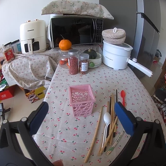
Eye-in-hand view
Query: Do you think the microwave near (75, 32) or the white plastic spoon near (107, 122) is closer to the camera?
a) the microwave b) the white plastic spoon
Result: b
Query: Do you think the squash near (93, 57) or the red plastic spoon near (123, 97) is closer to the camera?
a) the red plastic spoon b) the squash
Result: a
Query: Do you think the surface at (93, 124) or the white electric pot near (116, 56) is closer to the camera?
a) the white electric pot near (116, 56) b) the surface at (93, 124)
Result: b
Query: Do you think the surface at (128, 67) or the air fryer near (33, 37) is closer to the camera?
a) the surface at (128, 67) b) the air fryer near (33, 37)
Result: b
